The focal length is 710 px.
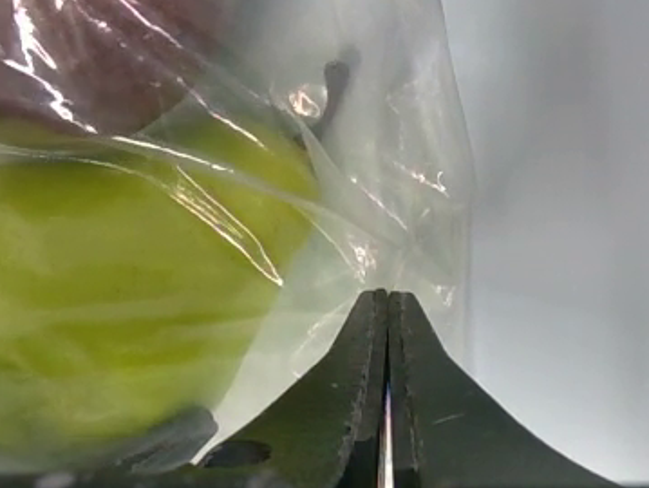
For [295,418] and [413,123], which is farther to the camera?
[413,123]

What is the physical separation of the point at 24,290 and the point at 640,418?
0.140 metres

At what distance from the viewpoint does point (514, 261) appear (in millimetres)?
153

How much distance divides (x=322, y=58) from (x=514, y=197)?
55 millimetres

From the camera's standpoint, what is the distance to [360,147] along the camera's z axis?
164 mm

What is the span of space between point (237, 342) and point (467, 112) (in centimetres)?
7.3

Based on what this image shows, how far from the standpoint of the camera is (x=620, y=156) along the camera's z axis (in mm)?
134

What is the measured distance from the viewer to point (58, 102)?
16.7 cm

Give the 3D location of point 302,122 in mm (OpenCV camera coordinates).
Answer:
(-4, -29, 164)

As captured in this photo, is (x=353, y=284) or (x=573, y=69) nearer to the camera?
(x=573, y=69)

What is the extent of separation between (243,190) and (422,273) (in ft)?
0.154

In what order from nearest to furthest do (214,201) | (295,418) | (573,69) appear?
(295,418)
(573,69)
(214,201)

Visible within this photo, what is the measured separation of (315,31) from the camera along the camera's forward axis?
0.160 metres

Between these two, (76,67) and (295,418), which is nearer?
(295,418)

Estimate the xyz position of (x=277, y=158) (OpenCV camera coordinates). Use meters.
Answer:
(-0.010, -0.020, 0.163)

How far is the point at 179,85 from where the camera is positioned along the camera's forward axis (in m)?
0.166

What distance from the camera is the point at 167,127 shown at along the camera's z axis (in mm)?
165

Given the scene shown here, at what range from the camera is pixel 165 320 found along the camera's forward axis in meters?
0.152

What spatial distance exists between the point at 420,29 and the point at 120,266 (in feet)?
0.275

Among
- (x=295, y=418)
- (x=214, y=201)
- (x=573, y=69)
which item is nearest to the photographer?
(x=295, y=418)

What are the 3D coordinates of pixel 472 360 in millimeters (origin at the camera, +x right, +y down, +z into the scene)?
(38, 29, 166)

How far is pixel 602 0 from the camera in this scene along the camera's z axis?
0.127 meters
